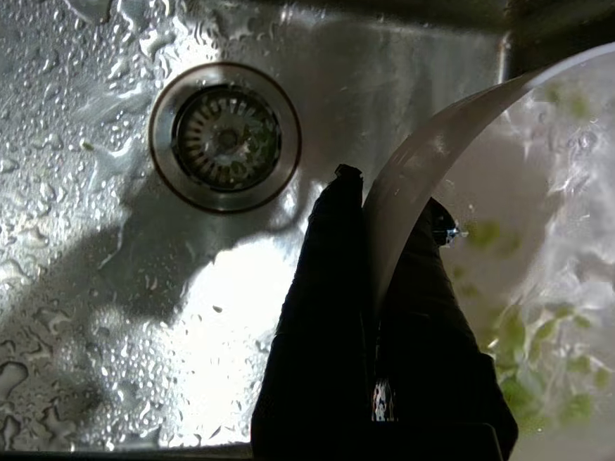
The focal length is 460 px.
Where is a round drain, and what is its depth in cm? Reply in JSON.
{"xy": [224, 120], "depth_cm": 35.8}
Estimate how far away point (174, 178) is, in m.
0.357
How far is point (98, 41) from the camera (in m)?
0.325
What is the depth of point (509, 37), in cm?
36.5
